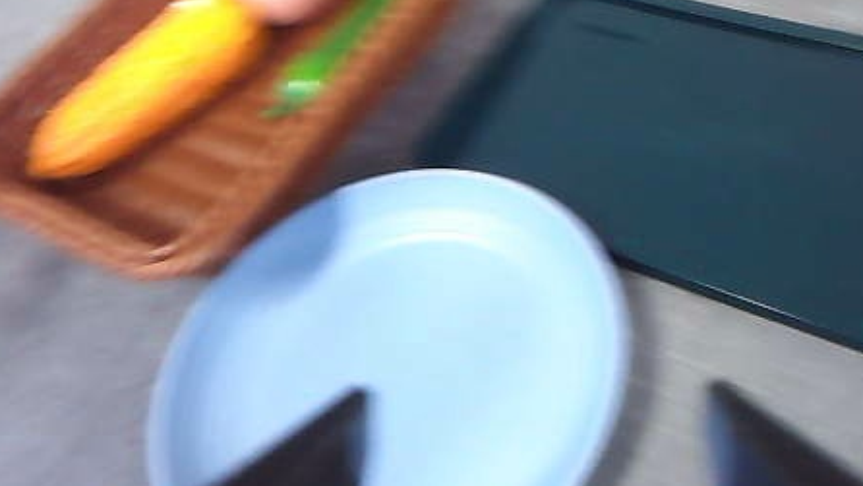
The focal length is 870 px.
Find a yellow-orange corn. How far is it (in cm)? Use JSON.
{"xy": [204, 39], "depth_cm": 47.2}
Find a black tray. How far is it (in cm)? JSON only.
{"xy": [805, 175], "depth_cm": 39.1}
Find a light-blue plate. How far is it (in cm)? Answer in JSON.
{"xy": [453, 295], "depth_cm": 39.7}
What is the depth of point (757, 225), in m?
0.381
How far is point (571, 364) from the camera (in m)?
0.365
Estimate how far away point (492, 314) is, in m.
0.387
